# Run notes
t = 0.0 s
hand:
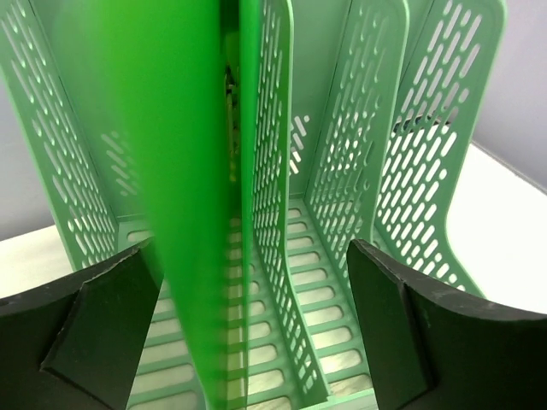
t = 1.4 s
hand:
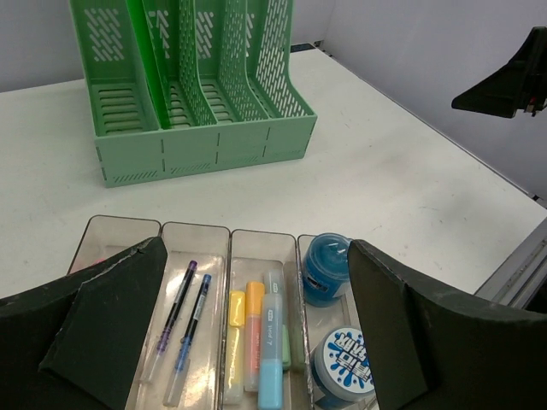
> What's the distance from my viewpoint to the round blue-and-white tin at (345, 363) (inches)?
About 12.1 inches.
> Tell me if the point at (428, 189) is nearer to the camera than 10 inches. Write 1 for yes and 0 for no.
0
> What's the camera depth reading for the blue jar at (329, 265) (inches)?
About 14.5 inches.
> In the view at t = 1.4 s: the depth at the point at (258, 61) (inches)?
About 26.6 inches.
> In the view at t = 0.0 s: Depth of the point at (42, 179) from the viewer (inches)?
About 8.1 inches.
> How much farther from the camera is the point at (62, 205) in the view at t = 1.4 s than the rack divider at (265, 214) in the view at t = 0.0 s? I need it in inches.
4.7 inches.
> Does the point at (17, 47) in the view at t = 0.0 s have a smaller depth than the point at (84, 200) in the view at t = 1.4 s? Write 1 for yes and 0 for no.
1
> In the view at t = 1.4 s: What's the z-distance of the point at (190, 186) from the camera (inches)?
About 19.9 inches.
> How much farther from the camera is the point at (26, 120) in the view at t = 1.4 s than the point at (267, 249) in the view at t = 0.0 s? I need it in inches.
7.0 inches.
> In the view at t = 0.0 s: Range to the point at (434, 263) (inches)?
About 14.1 inches.
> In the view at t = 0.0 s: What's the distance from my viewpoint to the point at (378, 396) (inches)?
About 4.3 inches.
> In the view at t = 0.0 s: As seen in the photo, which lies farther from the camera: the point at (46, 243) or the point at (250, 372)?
The point at (46, 243).
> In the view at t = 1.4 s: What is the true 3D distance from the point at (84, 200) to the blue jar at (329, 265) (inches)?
About 13.2 inches.
